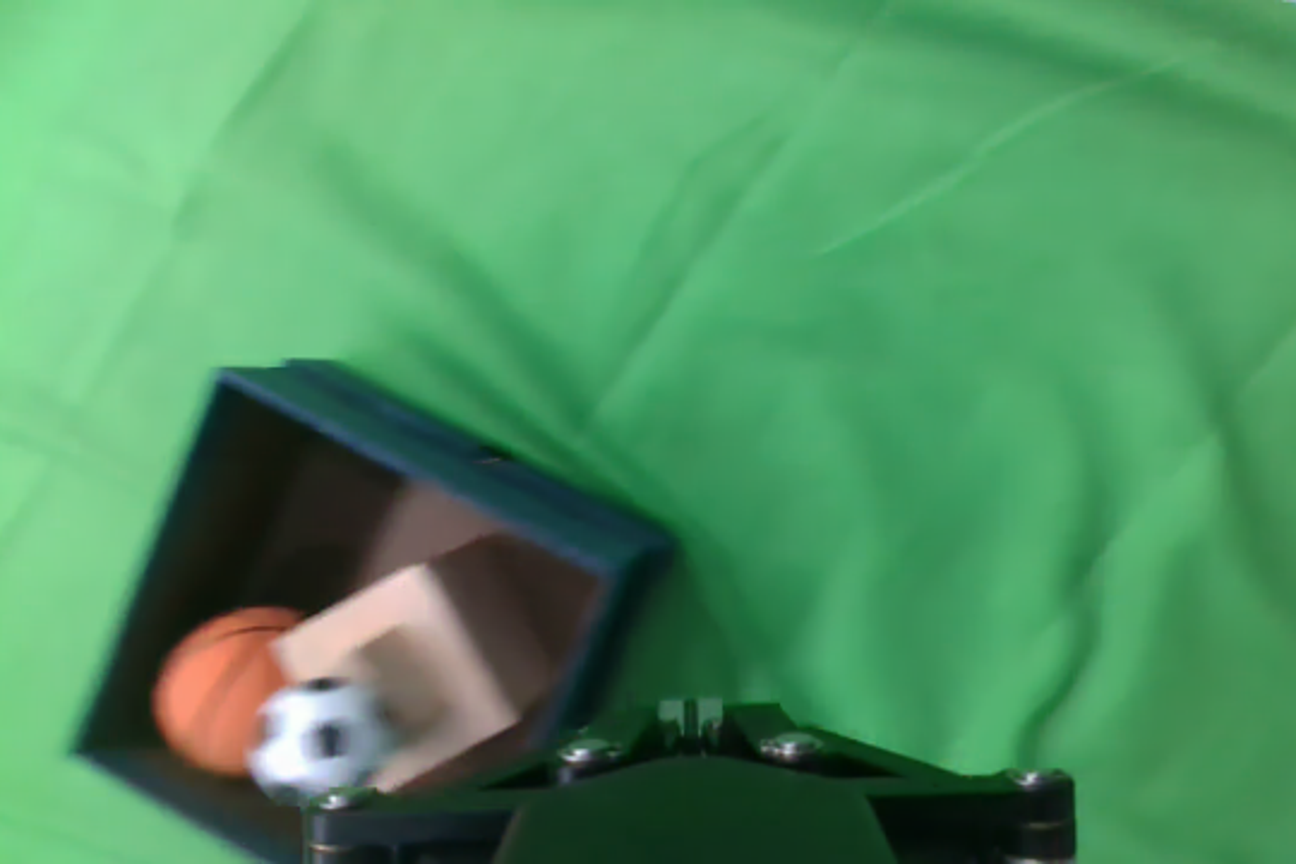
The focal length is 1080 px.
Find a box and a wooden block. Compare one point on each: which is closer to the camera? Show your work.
Box: pixel (337, 488), depth ≈ 42.0 cm
Wooden block: pixel (428, 637), depth ≈ 35.3 cm
Depths: 35.3 < 42.0
Closer to the camera: wooden block
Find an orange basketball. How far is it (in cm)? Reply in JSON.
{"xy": [219, 675], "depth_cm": 36.9}
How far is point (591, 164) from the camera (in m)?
0.405
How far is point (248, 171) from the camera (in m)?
0.424
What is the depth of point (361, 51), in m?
0.415
